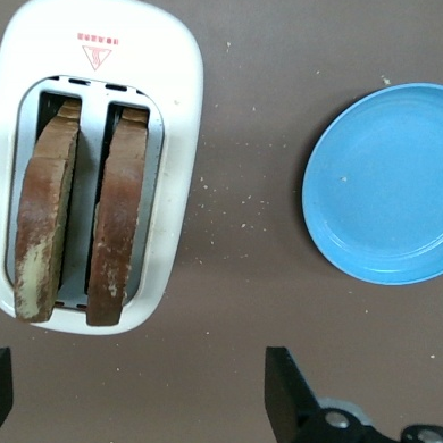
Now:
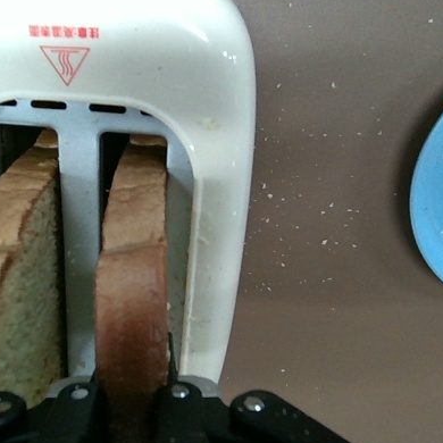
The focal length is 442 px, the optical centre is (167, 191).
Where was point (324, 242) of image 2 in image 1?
[243, 225]
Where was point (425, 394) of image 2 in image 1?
[314, 354]
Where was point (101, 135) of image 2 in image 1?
[109, 104]
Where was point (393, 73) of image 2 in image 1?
[294, 104]
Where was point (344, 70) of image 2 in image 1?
[262, 99]
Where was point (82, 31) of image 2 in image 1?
[109, 40]
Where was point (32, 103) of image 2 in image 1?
[69, 80]
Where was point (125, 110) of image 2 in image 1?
[126, 89]
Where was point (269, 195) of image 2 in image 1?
[205, 187]
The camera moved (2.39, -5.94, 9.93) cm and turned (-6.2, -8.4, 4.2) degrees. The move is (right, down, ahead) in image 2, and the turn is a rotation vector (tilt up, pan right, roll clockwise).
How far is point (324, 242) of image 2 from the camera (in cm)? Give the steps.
In image 1: (243, 225)
Lens distortion: small
Corrected for the turn = (243, 225) rotated by (6.2, 8.4, -4.2) degrees = (312, 169)
Parallax in y = 169 - 242 = -73 px
Pixels from centre = 169 - 191 = -22 px
Depth = (focal length * move down - pixels from centre * move ahead) / parallax = (442 * (-5.94) - (-22) * 9.93) / (-73) = (-2625.48 - (-218.46)) / (-73) = -2407.02 / (-73) = 33.0 cm
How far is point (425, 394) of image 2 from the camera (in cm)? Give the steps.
In image 1: (314, 354)
Lens distortion: small
Corrected for the turn = (314, 354) rotated by (6.2, 8.4, -4.2) degrees = (394, 296)
Parallax in y = 296 - 394 = -98 px
Pixels from centre = 296 - 191 = 105 px
Depth = (focal length * move down - pixels from centre * move ahead) / parallax = (442 * (-5.94) - 105 * 9.93) / (-98) = (-2625.48 - 1042.65) / (-98) = -3668.13 / (-98) = 37.4 cm
